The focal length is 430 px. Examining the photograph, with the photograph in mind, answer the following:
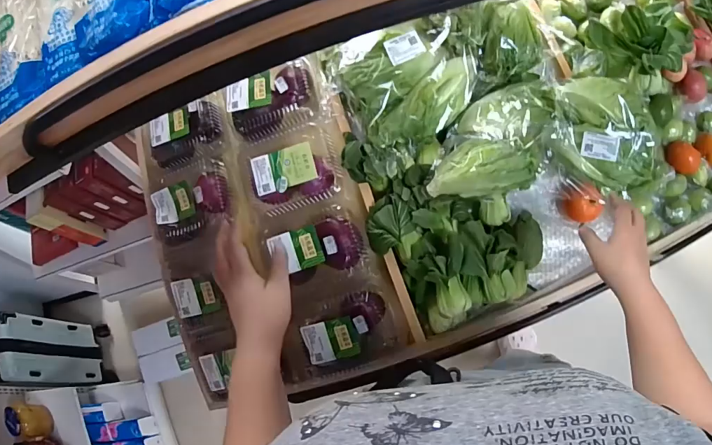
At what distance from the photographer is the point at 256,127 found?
0.697 meters

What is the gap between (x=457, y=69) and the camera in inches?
24.77

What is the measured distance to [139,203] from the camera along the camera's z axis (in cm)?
93.0

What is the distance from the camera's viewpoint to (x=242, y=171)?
2.324 ft

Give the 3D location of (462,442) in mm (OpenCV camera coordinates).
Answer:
(52, 121, 208)

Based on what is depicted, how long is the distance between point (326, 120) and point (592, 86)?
425 mm

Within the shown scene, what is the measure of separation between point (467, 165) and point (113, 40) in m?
0.483

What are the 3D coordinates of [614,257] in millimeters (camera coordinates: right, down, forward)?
(278, 46, 411)

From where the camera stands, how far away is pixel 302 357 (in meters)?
0.657

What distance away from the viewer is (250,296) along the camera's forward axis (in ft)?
1.393

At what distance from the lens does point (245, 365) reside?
0.404 m

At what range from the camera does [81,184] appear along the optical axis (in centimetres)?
79.4

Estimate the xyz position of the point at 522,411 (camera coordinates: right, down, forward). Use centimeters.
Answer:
(8.7, 10.8, 21.0)

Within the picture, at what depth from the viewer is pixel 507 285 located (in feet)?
2.024
